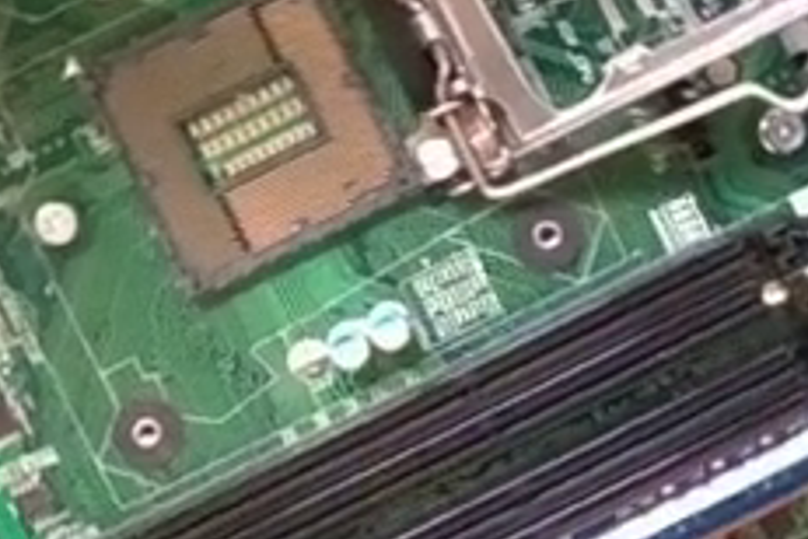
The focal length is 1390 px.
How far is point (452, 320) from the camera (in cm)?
23.3
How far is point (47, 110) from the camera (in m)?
0.229
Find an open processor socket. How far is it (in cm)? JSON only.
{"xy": [250, 127], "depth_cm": 22.9}
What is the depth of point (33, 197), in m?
0.230
